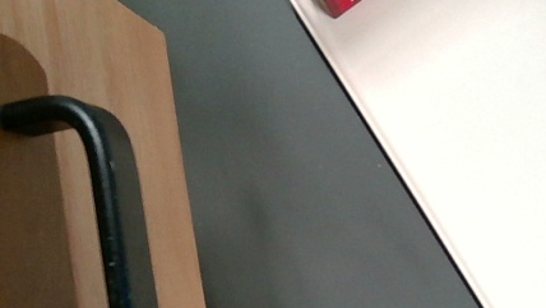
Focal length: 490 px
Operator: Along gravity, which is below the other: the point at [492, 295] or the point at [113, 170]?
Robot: the point at [492, 295]
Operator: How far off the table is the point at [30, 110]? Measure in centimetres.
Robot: approximately 26.5 centimeters
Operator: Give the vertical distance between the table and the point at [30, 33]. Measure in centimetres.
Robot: approximately 23.3 centimeters
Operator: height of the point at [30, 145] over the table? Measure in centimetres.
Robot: approximately 25.3 centimeters
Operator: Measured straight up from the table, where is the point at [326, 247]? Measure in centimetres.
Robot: approximately 0.0 centimeters
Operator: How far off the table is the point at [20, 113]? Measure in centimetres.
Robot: approximately 26.4 centimeters
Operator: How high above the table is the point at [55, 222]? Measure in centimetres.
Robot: approximately 24.9 centimeters
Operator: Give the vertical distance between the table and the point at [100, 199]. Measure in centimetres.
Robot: approximately 27.6 centimeters
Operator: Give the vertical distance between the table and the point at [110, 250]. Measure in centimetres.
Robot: approximately 27.8 centimeters
